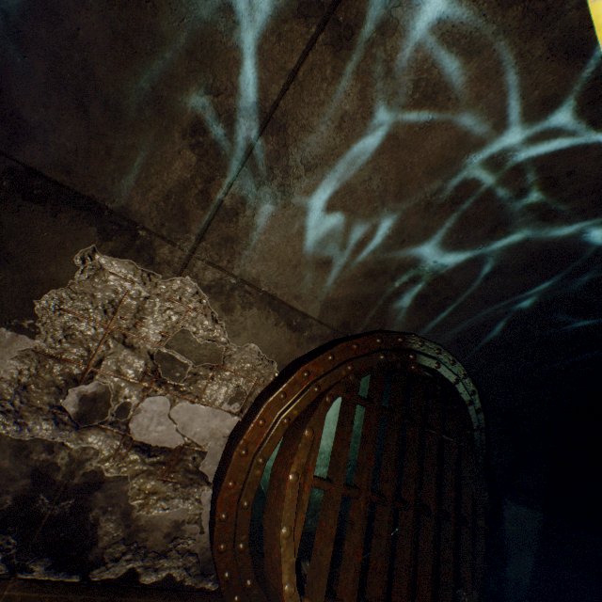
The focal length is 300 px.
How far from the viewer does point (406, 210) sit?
7.29 ft

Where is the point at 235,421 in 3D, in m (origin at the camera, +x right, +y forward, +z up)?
(-0.55, 2.55, -1.02)

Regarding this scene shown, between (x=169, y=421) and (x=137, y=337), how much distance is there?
28.2 inches

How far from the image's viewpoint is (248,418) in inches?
96.3

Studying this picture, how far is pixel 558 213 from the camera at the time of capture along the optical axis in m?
2.11

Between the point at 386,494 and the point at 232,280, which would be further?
the point at 386,494

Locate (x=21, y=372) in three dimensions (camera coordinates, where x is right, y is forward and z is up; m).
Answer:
(-1.81, 1.95, -0.47)

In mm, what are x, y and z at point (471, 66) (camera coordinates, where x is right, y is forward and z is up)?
(872, 1537, 1198)

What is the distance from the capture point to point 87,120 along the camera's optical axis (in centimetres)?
176

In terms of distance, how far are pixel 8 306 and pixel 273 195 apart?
5.98 ft

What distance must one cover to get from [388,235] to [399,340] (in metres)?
1.04

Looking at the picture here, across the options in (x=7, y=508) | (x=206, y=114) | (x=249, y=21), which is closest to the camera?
(x=249, y=21)

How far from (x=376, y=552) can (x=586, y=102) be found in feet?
10.9

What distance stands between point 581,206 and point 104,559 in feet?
14.0

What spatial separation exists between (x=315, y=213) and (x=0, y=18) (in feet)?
6.37

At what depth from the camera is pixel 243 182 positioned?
6.72 feet

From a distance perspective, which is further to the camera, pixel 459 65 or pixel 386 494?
pixel 386 494

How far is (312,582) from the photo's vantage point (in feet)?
7.00

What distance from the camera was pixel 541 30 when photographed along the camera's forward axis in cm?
136

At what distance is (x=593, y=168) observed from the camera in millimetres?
1816

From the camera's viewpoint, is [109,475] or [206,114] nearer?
[206,114]

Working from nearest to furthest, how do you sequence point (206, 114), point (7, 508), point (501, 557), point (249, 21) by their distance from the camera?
point (249, 21), point (206, 114), point (7, 508), point (501, 557)

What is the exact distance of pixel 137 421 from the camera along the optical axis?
2.26 m
